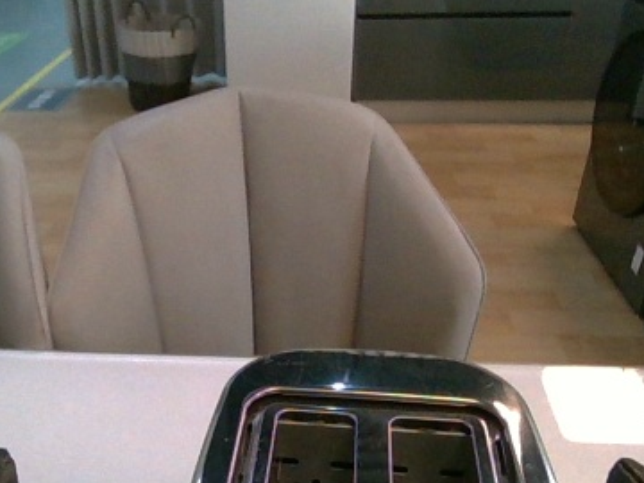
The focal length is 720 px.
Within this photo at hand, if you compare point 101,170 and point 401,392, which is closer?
point 401,392

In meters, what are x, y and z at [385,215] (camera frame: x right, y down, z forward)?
(0.073, -0.029, 0.863)

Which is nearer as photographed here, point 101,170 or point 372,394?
point 372,394

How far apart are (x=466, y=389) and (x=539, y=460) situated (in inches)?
1.99

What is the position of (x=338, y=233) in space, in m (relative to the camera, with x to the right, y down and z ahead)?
(0.019, -0.008, 0.876)

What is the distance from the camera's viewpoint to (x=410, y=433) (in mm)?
337

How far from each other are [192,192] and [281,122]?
0.134 m

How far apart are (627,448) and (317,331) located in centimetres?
39.9

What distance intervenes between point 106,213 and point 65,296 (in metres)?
0.106

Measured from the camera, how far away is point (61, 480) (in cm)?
54.0

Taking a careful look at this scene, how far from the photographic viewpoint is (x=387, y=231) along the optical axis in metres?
0.864

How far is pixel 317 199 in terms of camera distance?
86.9 cm

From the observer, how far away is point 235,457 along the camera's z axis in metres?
0.306

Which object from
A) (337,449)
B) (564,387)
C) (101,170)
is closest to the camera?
(337,449)

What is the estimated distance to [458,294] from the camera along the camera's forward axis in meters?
0.825

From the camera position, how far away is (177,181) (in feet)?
2.741

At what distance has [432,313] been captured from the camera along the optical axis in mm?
844

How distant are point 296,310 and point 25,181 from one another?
0.356 m

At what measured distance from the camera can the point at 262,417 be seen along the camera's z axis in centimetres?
33.5

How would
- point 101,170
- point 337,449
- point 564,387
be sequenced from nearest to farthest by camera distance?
point 337,449 < point 564,387 < point 101,170

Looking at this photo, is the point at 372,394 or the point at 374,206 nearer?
the point at 372,394

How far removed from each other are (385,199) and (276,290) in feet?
0.567

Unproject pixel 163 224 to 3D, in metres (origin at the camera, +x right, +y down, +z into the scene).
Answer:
(-0.186, -0.020, 0.831)
